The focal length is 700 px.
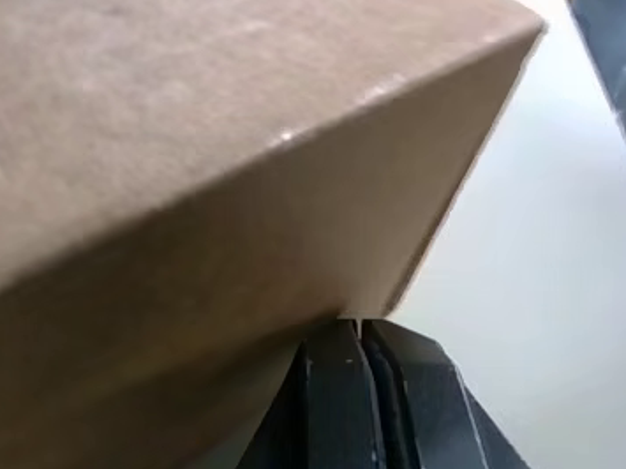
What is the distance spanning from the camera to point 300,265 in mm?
75

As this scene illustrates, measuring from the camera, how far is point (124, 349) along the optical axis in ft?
0.20

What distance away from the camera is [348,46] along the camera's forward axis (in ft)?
0.22

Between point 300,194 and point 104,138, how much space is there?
1.8 centimetres

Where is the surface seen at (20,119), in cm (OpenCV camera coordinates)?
(-2.3, -0.9, 5.7)

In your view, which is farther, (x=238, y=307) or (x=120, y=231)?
(x=238, y=307)

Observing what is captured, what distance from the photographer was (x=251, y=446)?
0.07 metres

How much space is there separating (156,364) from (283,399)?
0.045 ft

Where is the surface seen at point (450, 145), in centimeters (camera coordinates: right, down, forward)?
(1.6, -1.0, 8.3)

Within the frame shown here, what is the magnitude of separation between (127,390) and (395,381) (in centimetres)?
2.7

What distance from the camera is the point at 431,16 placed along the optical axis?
0.07 m

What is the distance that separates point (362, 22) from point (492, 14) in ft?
0.05

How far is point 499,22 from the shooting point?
0.07m

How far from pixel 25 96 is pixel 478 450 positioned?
5.1 centimetres

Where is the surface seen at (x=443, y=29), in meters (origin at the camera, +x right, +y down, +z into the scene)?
(0.013, -0.020, 0.072)

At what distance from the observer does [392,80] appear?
65 millimetres

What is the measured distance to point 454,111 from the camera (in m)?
0.08

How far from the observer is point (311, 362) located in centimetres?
7.3
